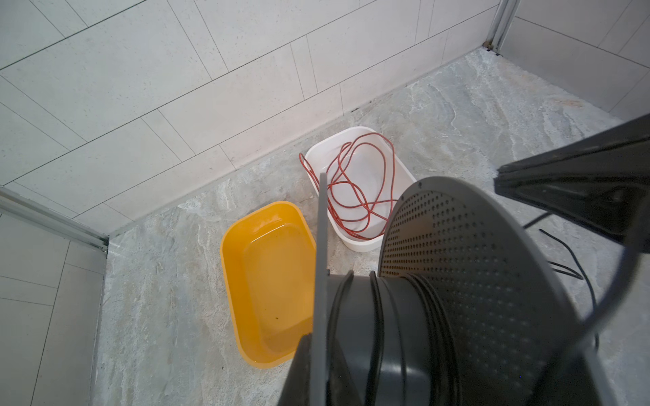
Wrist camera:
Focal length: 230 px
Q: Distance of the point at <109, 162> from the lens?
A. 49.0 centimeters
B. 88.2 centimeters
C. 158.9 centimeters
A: A. 49.0 centimeters
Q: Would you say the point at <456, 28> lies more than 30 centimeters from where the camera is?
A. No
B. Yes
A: B. Yes
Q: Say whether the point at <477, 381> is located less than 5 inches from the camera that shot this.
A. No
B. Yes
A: B. Yes
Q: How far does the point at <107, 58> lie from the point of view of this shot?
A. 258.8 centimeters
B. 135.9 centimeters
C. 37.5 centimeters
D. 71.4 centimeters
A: C. 37.5 centimeters
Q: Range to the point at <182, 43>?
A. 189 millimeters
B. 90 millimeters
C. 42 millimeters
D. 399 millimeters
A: D. 399 millimeters
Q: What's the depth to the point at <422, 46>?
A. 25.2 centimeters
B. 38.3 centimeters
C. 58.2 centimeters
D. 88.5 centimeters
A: C. 58.2 centimeters
